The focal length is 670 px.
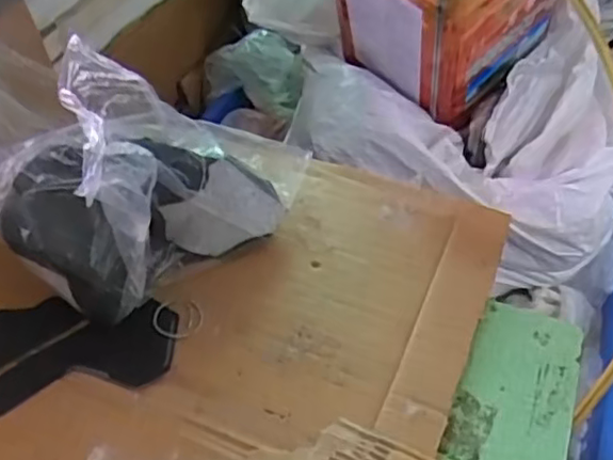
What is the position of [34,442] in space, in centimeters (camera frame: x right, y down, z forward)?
(-23.4, 18.3, 57.6)

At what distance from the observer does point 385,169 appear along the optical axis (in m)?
0.928

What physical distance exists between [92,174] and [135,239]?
7.5 cm

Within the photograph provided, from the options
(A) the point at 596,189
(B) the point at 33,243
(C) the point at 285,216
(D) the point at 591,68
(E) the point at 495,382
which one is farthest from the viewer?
(D) the point at 591,68

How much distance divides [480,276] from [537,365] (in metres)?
0.109

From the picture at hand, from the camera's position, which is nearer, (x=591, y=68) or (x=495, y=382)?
(x=495, y=382)

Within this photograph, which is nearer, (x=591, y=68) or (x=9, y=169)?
(x=9, y=169)

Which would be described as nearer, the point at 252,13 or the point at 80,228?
the point at 80,228

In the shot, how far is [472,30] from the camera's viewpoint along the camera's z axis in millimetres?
817

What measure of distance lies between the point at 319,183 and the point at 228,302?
8.10 inches

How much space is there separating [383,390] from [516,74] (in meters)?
0.574

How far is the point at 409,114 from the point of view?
0.932 metres

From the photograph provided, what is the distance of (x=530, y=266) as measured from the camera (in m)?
0.916

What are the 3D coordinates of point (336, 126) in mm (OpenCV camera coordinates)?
(43, -148, 961)

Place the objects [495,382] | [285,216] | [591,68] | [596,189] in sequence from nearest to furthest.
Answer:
[495,382], [285,216], [596,189], [591,68]

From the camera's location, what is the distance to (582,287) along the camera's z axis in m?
1.008

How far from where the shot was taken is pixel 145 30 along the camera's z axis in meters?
1.155

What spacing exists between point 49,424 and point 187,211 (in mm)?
233

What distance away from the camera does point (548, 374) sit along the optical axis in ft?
2.114

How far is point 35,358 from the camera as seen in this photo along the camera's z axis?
63.8 centimetres

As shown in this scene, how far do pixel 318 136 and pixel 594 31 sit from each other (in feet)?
1.454

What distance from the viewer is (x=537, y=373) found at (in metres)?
0.646

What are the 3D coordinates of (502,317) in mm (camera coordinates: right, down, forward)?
(197, 88, 684)
